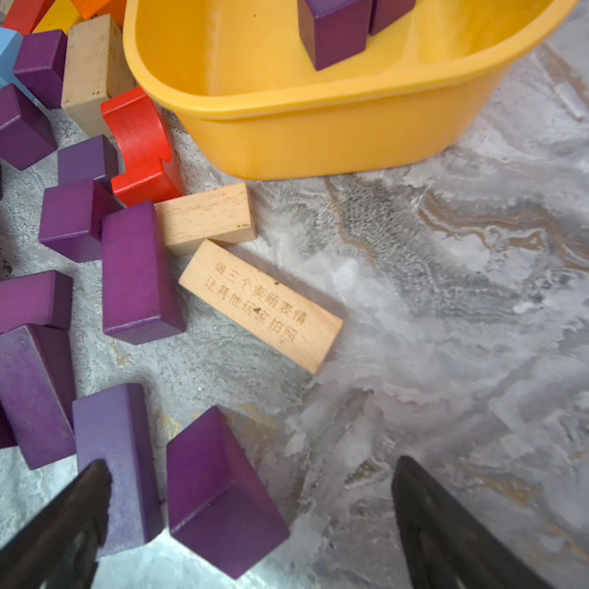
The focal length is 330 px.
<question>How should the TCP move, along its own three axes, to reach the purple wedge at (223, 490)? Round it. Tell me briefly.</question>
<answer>It needs 0 inches left, 1 inch down and 0 inches forward.</answer>
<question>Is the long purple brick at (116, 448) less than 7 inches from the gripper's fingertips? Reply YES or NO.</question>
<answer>YES.</answer>
